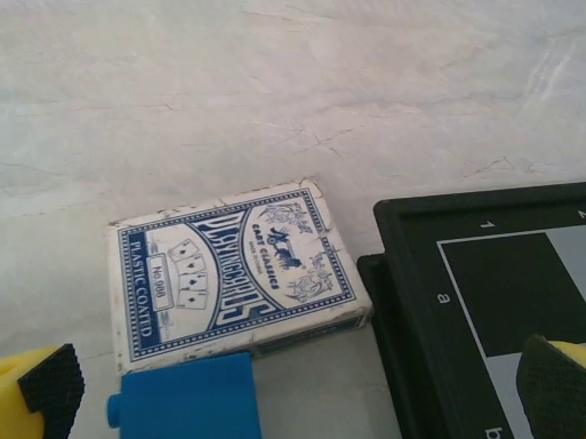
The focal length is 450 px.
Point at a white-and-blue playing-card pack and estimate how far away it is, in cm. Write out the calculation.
Pixel: (249, 271)
Endpoints: (112, 305), (346, 253)
Size in the image = √((346 - 112)² + (305 - 253)²) = 240 px
Real size ≈ 8.8 cm
Distance = focal length × real size / size in the image = 450 × 8.8 / 240 = 16.5 cm
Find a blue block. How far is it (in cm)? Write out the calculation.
Pixel: (186, 417)
Endpoints: (106, 412), (257, 412)
Size in the image = 257 - 106 = 151 px
Real size ≈ 4.3 cm
Distance = focal length × real size / size in the image = 450 × 4.3 / 151 = 12.8 cm
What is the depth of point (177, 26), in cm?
30.3
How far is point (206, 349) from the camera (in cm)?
15.0
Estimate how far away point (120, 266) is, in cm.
16.9
